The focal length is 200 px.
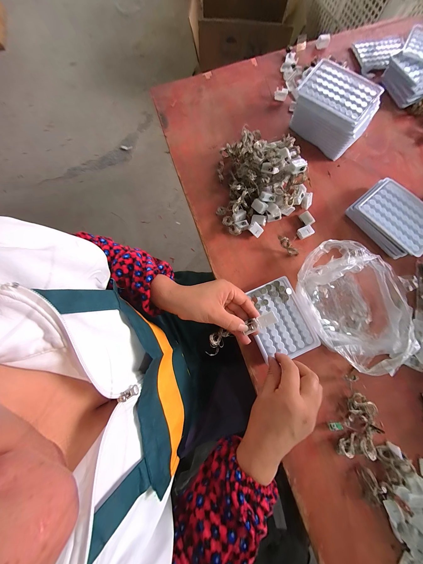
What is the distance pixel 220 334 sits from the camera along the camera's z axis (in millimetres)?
328

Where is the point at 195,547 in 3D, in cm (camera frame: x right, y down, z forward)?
(-1.9, 31.1, 23.3)

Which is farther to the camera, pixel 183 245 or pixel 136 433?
pixel 183 245

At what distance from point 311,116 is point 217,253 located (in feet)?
1.040

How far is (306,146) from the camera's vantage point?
42.8 cm

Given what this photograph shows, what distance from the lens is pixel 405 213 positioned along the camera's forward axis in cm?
35.6

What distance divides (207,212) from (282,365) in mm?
304

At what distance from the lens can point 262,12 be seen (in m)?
0.911

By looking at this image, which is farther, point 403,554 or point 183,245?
point 183,245

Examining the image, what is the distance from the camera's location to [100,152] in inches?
39.40

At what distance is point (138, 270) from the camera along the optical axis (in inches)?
11.80

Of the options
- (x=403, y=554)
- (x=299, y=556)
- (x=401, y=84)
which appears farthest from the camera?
(x=299, y=556)

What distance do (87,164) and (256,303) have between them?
1153mm

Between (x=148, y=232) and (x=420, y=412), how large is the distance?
1.028 metres

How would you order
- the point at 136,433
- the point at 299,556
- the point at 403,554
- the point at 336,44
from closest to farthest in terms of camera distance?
the point at 136,433 → the point at 403,554 → the point at 336,44 → the point at 299,556

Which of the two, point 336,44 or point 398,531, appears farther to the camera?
point 336,44

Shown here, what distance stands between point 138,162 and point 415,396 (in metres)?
1.287

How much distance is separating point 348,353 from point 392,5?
109.6 centimetres

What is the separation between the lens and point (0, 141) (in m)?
1.015

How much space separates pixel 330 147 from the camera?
1.313ft

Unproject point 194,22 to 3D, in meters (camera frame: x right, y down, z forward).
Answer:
(-0.070, -1.038, 0.793)

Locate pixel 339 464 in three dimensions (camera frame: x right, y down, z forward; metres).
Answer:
(0.209, 0.297, 0.322)

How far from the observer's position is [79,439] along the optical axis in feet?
0.657
